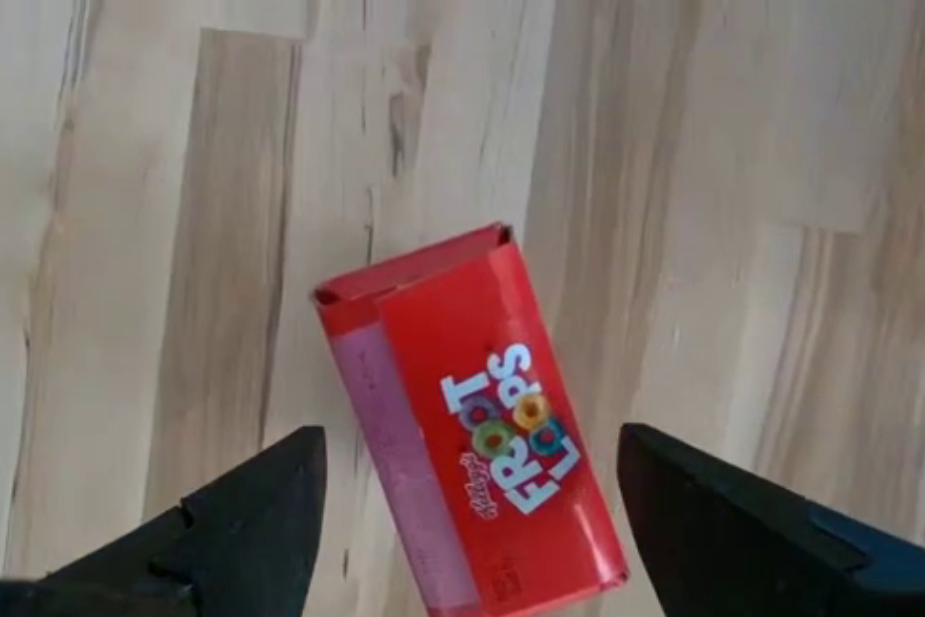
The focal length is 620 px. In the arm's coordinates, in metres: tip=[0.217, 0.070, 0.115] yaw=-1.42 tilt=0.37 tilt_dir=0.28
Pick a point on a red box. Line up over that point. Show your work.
Red box: pixel (436, 332)
Where the gripper would land: (478, 447)
Gap right in the image ~ -0.007 m
Gap up in the image ~ 0.021 m
Image right, in the arm's axes = (cos(yaw), sin(yaw)) = (cos(-1.42), sin(-1.42)) = (0.150, -0.989)
Image up, in the arm's axes = (-sin(yaw), cos(yaw)) = (0.989, 0.150)
Move = gap right * image right + gap up * image up = -0.007 * (0.150, -0.989) + 0.021 * (0.989, 0.150) = (0.020, 0.010) m
Target = tip + move = (0.217, 0.070) + (0.020, 0.010) = (0.237, 0.080) m
Distance to move = sqrt(0.020**2 + 0.010**2) = 0.022 m
Lined up before the move (within 0.02 m)? 0.022 >= 0.02, so no
